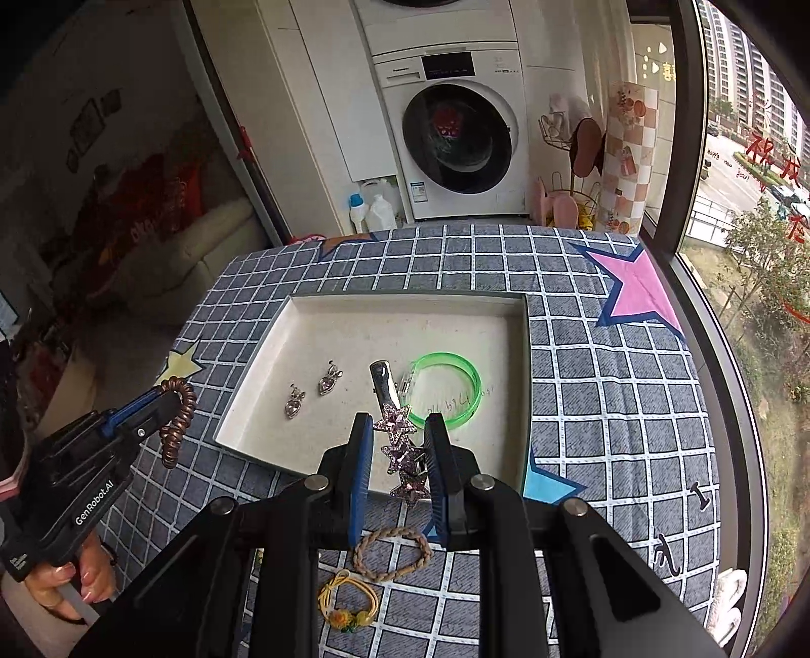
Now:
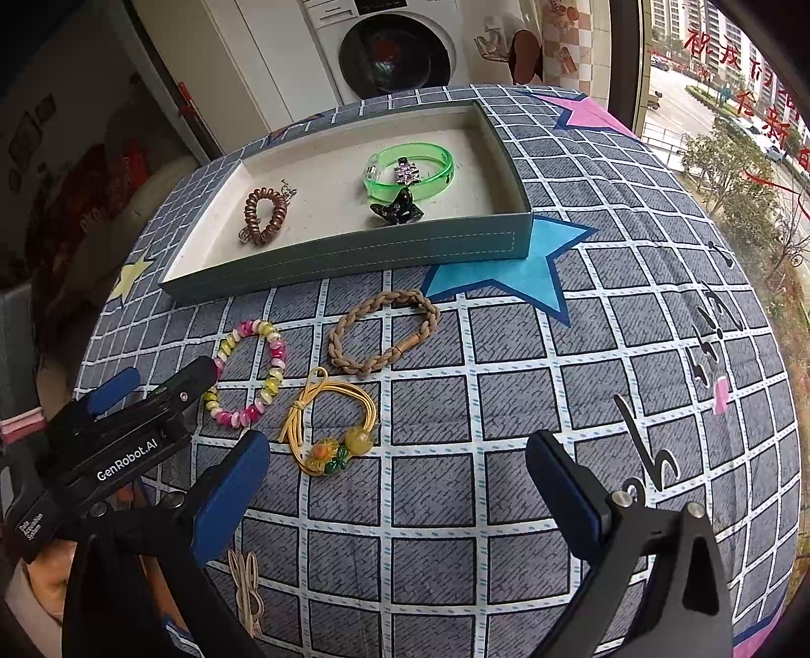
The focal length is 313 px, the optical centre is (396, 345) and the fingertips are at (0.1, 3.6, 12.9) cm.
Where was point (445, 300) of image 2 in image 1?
[440, 543]
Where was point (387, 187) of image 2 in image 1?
[416, 419]
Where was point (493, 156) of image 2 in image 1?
[522, 393]
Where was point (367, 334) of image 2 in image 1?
[381, 552]
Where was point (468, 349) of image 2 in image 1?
[445, 581]
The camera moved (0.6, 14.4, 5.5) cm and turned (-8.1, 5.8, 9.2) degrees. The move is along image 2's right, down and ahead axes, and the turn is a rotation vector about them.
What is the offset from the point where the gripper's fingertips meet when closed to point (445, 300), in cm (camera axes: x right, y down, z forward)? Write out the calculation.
Same point in image 1: (440, 543)
Lens distortion: too large to triangulate
Estimated depth: about 17.6 cm
Right of the camera = (x - centre x) * depth / focal length = (445 - 396) * 17.6 / 313 = 2.8 cm
Down from the camera = (y - centre y) * depth / focal length = (300 - 345) * 17.6 / 313 = -2.5 cm
Offset = (right, down, depth) - fingertips = (2.8, -2.5, 17.6) - (0.1, 3.6, 12.9) = (2.7, -6.1, 4.7) cm
Would the fingertips close on that exact spot? no
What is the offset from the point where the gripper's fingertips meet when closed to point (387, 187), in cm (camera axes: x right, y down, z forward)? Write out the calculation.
Same point in image 1: (416, 419)
Lens distortion: too large to triangulate
Estimated depth: about 21.1 cm
Right of the camera: about -0.7 cm
Down from the camera: about -11.8 cm
Offset = (right, down, depth) - fingertips = (-0.7, -11.8, 21.1) - (0.1, 3.6, 12.9) = (-0.8, -15.4, 8.2) cm
Would the fingertips close on that exact spot? no
